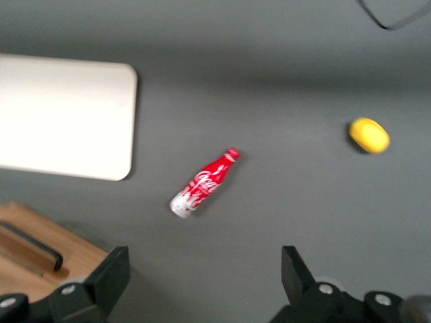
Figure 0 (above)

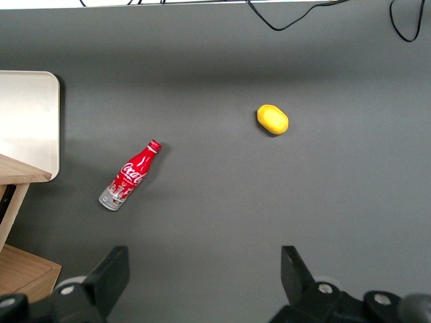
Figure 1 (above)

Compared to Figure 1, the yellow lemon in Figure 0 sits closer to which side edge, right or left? right
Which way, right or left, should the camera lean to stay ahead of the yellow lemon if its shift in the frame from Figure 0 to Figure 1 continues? left
